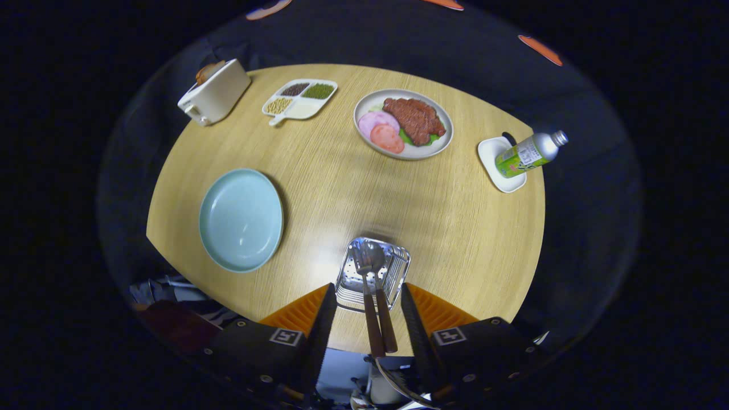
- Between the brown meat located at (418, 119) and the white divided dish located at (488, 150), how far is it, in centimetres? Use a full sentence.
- The estimated distance from the brown meat located at (418, 119) to the white divided dish located at (488, 150) is 17.3 centimetres.
